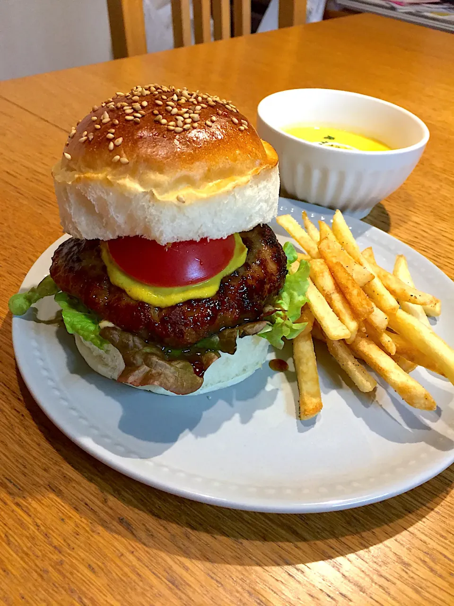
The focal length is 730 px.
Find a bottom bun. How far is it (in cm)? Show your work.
Position in the image: (211, 378)
Endpoints: (87, 363), (261, 363)
Apparent size = 261 - 87 = 174 px
True size ~ 8.1 cm
Depth = focal length * true size / apparent size = 730 * 8.1 / 174 = 34.0 cm
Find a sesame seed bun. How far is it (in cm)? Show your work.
Position in the image: (164, 170)
Endpoints: (52, 171), (277, 168)
Apparent size = sqrt((277 - 52)**2 + (171 - 168)**2) = 225 px
True size ~ 9.5 cm
Depth = focal length * true size / apparent size = 730 * 9.5 / 225 = 30.8 cm
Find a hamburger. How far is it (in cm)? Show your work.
Position in the image: (170, 244)
Endpoints: (147, 86), (194, 392)
Apparent size = sqrt((194 - 147)**2 + (392 - 86)**2) = 310 px
True size ~ 13.6 cm
Depth = focal length * true size / apparent size = 730 * 13.6 / 310 = 32.0 cm
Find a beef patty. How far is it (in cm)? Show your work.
Position in the image: (188, 314)
Endpoints: (63, 290), (279, 290)
Apparent size = 279 - 63 = 216 px
True size ~ 9.8 cm
Depth = focal length * true size / apparent size = 730 * 9.8 / 216 = 33.1 cm
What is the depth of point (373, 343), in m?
0.34
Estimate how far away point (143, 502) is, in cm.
28.9
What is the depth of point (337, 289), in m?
0.35
